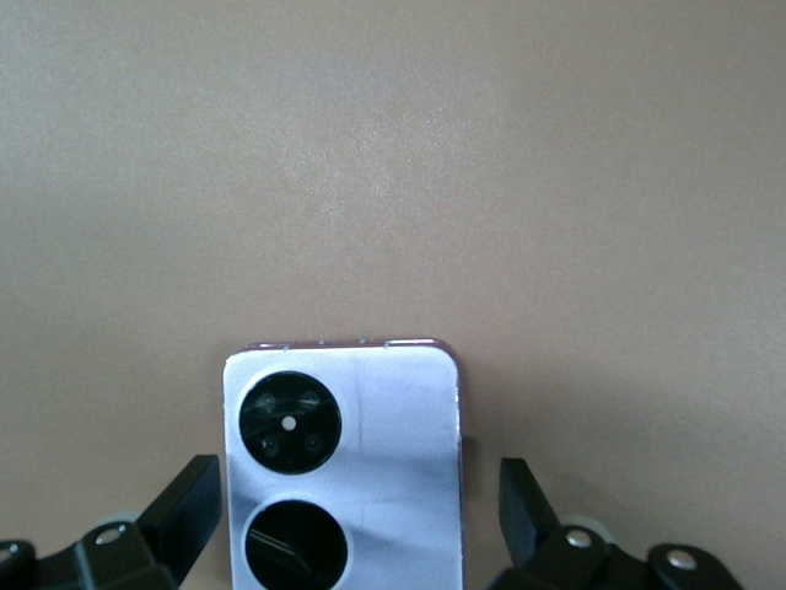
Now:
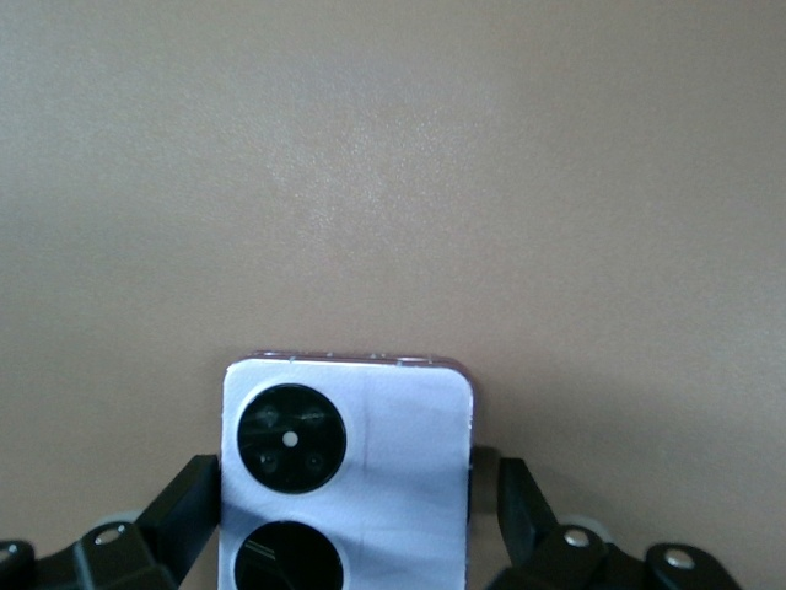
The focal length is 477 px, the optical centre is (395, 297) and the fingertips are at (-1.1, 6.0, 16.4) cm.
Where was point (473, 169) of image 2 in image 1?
[476, 164]
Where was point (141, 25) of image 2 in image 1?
[159, 24]
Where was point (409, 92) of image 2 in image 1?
[416, 90]
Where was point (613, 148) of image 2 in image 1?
[611, 145]
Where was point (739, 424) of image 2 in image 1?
[727, 409]
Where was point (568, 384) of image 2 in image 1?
[564, 370]
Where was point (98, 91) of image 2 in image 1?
[118, 88]
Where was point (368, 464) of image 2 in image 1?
[363, 442]
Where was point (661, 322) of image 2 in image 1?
[654, 312]
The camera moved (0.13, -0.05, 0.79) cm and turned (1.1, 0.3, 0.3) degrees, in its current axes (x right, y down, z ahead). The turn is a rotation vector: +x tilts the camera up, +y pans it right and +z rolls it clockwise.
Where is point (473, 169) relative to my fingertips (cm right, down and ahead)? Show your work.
In image 1: (476, 164)
Lens distortion: small
Without the rotation = (476, 164) rotated by (-1.1, -0.3, -0.3) degrees = (472, 174)
Shift in y = 174 - 169 = 5 px, too small to triangulate
Depth by eye: about 15.3 cm
Right of the camera = (x - centre x) * depth / focal length = (473 - 395) * 15.3 / 477 = 2.5 cm
Down from the camera = (y - centre y) * depth / focal length = (169 - 297) * 15.3 / 477 = -4.1 cm
Offset = (right, down, depth) - fingertips = (2.5, -4.1, 15.3) - (-1.1, 6.0, 16.4) = (3.6, -10.1, -1.1) cm
If I closed now, would that point be between the fingertips? no
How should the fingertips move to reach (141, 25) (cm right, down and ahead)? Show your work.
In image 1: (159, 24)
Lens distortion: small
Without the rotation = (159, 24) rotated by (-1.1, -0.3, -0.3) degrees = (157, 37)
Shift in x = 157 - 141 = 16 px
Pixels from centre = 157 - 395 = -238 px
Depth = (focal length * move right - pixels from centre * move ahead) / shift = (477 * 0.13 - (-238) * 0.79) / 16 = (62.01 - (-188.02)) / 16 = 250.03 / 16 = 15.6 cm
Right of the camera = (x - centre x) * depth / focal length = (141 - 395) * 15.6 / 477 = -8.3 cm
Down from the camera = (y - centre y) * depth / focal length = (25 - 297) * 15.6 / 477 = -8.9 cm
Offset = (right, down, depth) - fingertips = (-8.3, -8.9, 15.6) - (-1.1, 6.0, 16.4) = (-7.2, -14.9, -0.8) cm
If I closed now, would that point be between the fingertips? no
